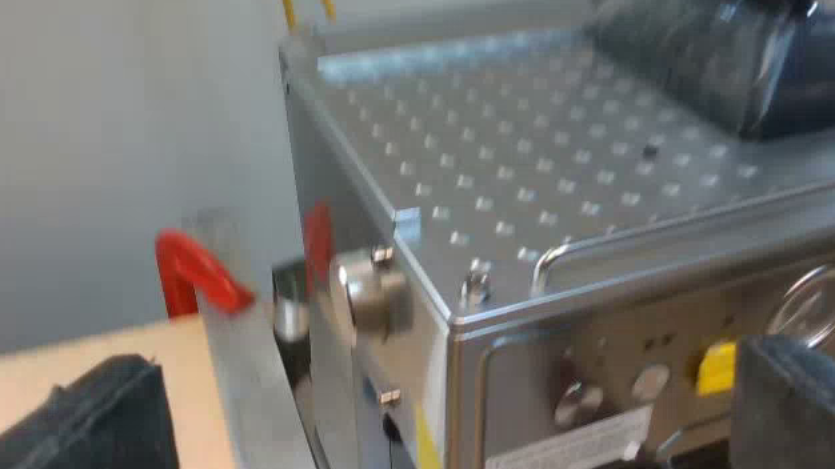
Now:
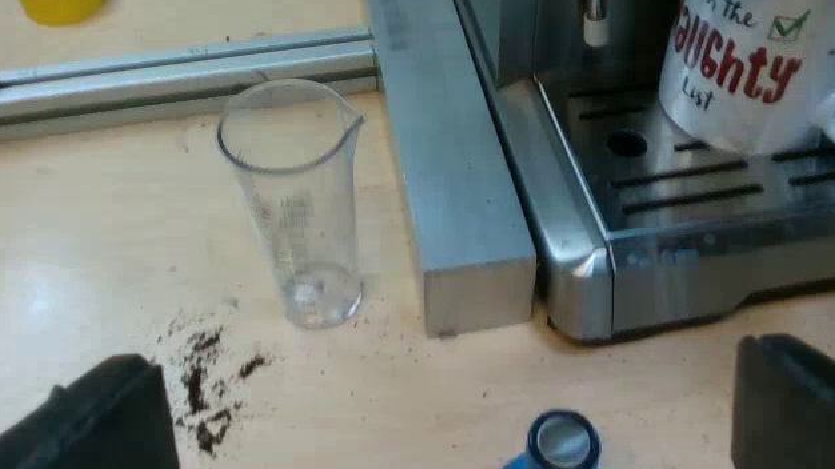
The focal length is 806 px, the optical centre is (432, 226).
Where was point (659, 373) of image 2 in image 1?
out of view
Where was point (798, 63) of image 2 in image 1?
out of view
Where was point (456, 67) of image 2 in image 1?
out of view
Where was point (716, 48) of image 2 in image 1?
out of view
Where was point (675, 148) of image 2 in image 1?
out of view
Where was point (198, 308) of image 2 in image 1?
out of view
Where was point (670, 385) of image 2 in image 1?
out of view
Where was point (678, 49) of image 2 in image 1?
out of view
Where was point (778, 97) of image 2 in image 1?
out of view
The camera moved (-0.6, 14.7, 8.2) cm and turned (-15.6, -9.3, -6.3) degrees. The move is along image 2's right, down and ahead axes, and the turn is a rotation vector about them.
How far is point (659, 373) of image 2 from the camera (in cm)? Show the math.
Same point in image 1: out of view, so can't triangulate
Depth ≈ 36.8 cm
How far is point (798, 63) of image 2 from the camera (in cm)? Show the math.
Same point in image 1: out of view, so can't triangulate
Depth ≈ 34.1 cm
